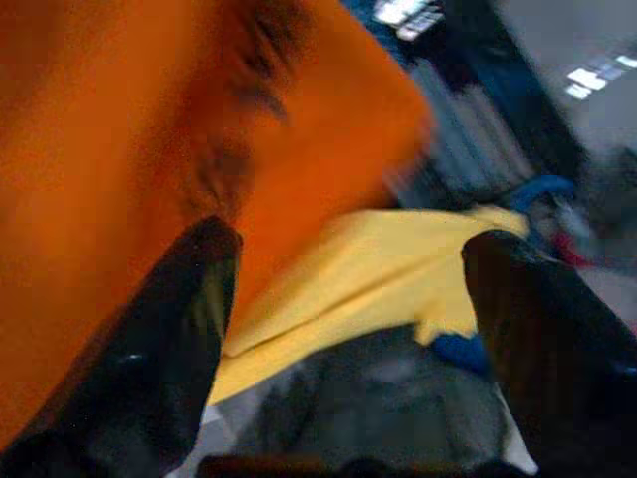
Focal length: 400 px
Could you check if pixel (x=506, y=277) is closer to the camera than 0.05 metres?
nope
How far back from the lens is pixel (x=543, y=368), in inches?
2.7 inches
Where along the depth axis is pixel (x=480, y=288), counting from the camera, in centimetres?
9.6 centimetres
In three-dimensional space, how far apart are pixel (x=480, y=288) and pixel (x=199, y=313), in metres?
0.065 metres
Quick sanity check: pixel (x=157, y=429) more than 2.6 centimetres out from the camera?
yep
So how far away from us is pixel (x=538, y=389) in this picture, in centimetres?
7.0 centimetres
